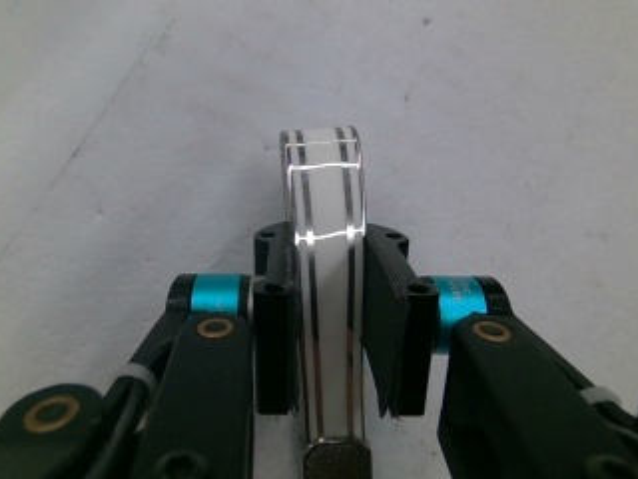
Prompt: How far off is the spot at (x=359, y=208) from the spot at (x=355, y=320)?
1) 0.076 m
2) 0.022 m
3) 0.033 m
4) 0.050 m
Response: 2) 0.022 m

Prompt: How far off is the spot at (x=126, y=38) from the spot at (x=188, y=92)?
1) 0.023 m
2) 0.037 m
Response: 1) 0.023 m

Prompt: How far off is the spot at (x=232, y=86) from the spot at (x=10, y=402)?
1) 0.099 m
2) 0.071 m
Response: 1) 0.099 m

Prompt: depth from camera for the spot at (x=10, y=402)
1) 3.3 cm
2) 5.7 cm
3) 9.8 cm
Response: 3) 9.8 cm

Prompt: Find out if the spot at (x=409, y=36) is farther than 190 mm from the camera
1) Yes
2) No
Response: 2) No

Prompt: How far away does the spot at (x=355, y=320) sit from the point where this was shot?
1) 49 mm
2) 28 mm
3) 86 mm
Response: 3) 86 mm

